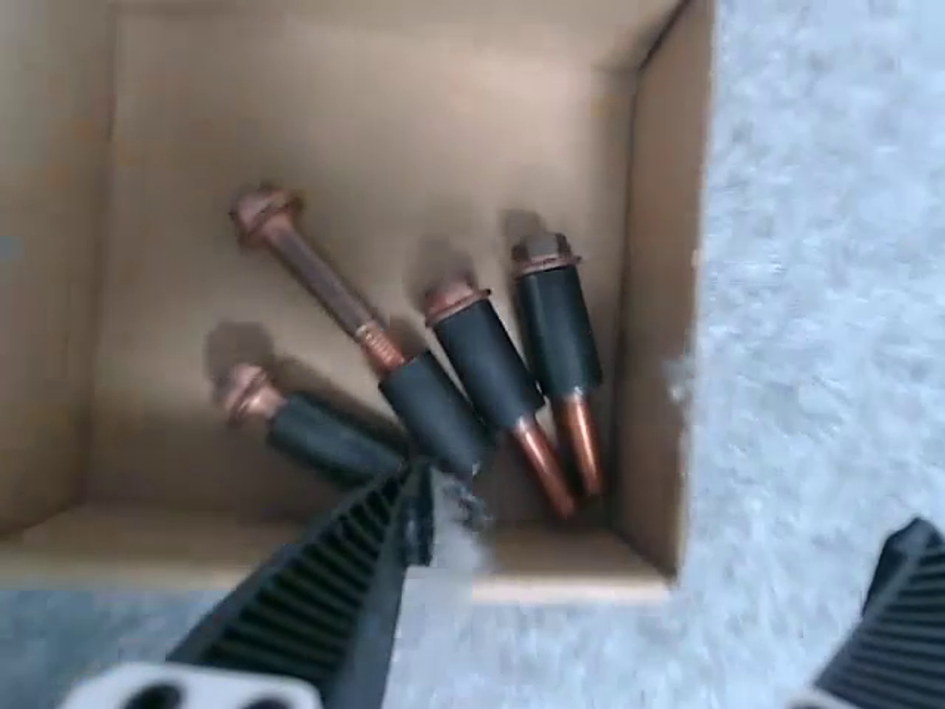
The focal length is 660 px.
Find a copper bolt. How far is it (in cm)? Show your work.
Position in the image: (247, 395)
Opposite edges: (229, 371), (264, 420)
Span in pixels = √((264 − 229)² + (420 − 371)²) = 60 px
Physical span ≈ 1.7 cm
Distance = focal length × physical span ÷ span in pixels = 660 × 1.7 ÷ 60 = 18.7 cm
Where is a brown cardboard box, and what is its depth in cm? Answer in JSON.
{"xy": [428, 121], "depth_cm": 19.7}
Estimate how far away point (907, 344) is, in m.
0.21
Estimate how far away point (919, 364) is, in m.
0.21
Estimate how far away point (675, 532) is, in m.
0.15
